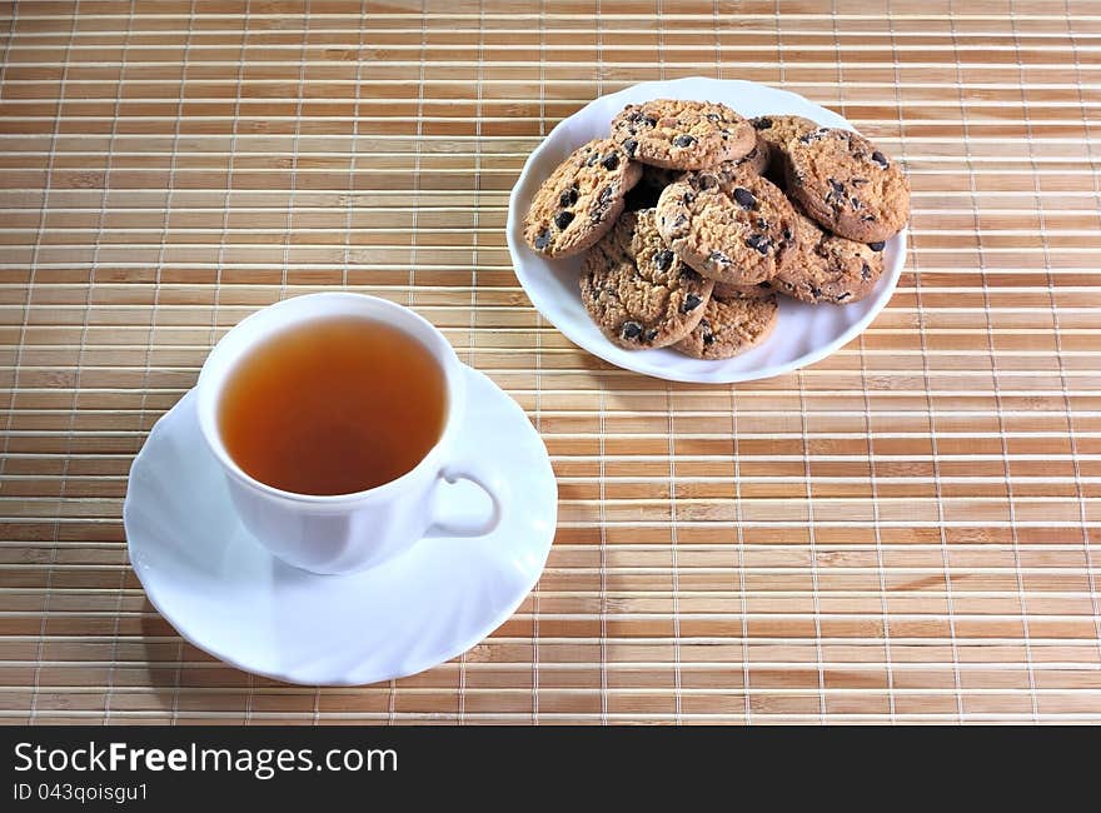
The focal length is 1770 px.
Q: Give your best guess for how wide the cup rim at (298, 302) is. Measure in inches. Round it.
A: 3 inches
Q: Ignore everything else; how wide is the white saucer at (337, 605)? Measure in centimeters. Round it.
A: 14 centimeters
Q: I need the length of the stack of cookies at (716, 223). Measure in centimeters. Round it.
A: 15 centimeters
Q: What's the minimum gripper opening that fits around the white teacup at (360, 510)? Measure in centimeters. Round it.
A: 9 centimeters
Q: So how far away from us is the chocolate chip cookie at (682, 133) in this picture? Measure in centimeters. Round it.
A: 68 centimeters
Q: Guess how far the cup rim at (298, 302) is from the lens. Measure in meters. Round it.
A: 0.59 meters
